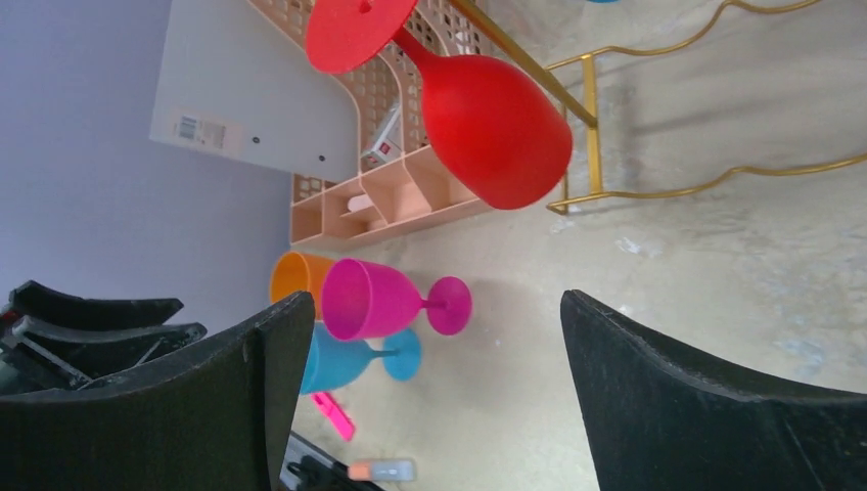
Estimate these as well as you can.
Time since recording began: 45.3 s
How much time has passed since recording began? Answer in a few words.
45.3 s
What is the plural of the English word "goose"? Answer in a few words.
Geese
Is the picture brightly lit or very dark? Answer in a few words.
Fairly brightly lit
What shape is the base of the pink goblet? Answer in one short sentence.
The base is a flat, round disc.
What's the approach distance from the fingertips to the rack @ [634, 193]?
240 millimetres.
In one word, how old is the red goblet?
Unknown
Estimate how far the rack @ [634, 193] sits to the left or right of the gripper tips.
194 millimetres to the right.
